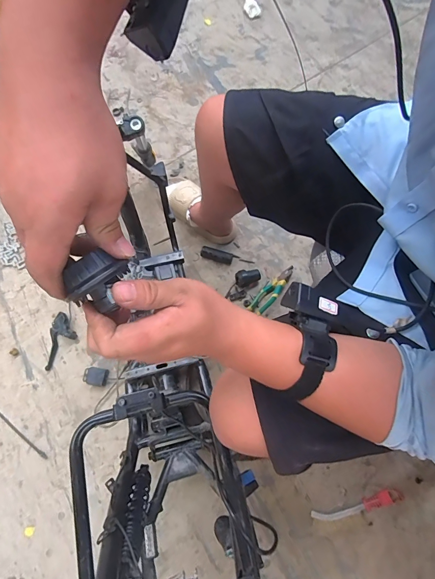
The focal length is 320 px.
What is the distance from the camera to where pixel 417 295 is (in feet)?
1.30

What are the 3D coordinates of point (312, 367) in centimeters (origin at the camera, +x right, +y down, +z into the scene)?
(9.0, 7.4, 30.4)

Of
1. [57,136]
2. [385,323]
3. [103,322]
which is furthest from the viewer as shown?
[385,323]

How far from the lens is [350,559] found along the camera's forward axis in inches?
30.94

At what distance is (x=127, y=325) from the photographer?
24.4cm

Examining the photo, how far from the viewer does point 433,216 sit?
0.32 metres

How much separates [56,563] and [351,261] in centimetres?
100.6

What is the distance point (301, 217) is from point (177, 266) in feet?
1.61

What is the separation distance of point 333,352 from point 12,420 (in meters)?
0.96

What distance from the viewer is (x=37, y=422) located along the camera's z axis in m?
0.90

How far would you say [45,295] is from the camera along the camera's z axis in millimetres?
986

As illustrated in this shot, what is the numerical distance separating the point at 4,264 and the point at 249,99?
92.5 cm

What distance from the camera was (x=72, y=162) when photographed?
0.18m

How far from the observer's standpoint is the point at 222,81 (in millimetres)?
1147

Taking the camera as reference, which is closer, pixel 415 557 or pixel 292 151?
pixel 292 151

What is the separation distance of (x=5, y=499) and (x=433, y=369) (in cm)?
106.0

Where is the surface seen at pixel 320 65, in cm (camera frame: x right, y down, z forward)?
(37.1, -80.8, 115.9)

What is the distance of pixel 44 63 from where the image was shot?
0.549ft

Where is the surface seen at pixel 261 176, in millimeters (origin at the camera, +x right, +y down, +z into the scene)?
(69, -180, 511)

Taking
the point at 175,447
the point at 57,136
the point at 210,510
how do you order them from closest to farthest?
the point at 57,136, the point at 175,447, the point at 210,510

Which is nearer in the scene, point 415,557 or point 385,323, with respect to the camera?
point 385,323

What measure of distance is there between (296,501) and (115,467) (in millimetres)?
481
